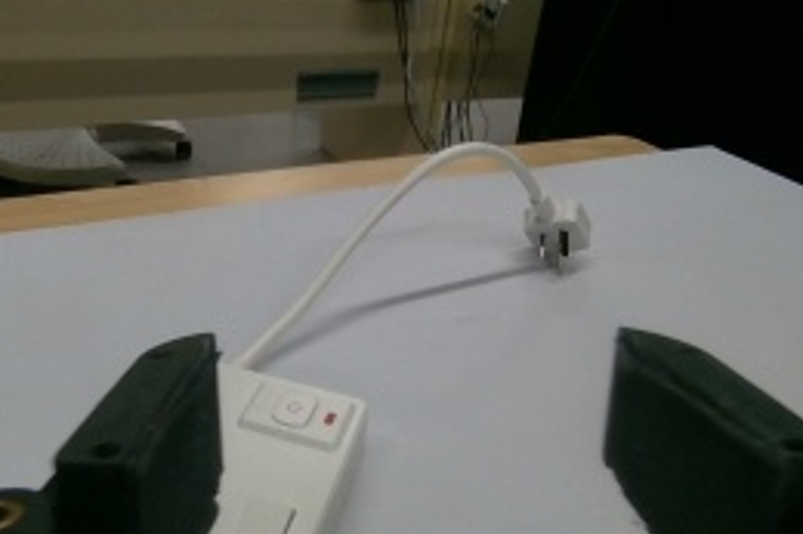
### Width of the plug @ (557, 223) please. Use a full sentence.
The plug @ (557, 223) has a width of 3.4 centimetres.

### How far back from the lens is the power strip @ (294, 424)? Use a full sentence.
The scene depth at the power strip @ (294, 424) is 24.6 centimetres.

